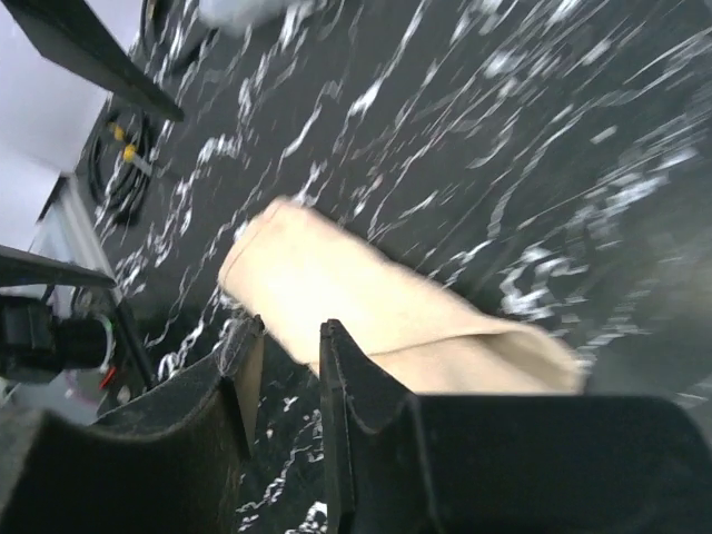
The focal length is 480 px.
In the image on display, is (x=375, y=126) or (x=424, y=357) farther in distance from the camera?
(x=375, y=126)

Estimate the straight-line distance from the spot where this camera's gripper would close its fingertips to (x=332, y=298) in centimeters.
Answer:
19.1

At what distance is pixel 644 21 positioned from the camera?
0.275 metres

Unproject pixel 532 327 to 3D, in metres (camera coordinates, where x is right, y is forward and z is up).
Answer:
(0.095, 0.271, -0.033)

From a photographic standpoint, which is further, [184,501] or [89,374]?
[89,374]

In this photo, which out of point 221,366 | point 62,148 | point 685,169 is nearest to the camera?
point 221,366

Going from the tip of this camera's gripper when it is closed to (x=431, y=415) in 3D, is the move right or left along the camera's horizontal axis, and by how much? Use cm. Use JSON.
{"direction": "right", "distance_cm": 2.7}

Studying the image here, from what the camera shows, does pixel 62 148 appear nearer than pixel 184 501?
No

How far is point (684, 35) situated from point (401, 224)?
0.603 feet

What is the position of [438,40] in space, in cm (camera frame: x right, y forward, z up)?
(5.7, 34.5, 15.9)

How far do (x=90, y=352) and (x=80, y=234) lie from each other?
0.201 meters

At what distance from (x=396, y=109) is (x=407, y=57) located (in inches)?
1.53

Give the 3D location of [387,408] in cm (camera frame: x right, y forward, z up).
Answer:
(0.5, 7.8, -2.3)

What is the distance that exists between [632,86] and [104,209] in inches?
22.53

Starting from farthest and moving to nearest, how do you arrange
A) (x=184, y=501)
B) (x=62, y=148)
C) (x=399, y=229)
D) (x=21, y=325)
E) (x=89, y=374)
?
(x=62, y=148), (x=89, y=374), (x=21, y=325), (x=399, y=229), (x=184, y=501)

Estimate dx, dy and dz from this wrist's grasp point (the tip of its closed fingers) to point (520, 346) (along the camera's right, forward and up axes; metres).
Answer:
(0.109, 0.120, -0.024)

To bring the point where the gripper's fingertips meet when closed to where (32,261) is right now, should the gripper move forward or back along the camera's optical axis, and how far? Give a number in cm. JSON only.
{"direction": "forward", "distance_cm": 4.5}

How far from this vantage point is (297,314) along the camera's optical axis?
1.157 ft

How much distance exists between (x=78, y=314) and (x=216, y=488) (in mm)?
560

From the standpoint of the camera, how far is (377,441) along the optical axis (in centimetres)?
4.9

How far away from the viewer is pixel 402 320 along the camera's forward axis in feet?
0.983

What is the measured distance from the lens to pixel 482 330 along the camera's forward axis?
266 millimetres

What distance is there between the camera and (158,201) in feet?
1.724

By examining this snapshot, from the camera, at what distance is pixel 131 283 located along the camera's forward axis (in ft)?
1.763

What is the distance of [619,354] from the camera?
26.3 cm

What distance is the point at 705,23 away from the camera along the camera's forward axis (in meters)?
0.260

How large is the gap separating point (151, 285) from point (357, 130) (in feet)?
0.959
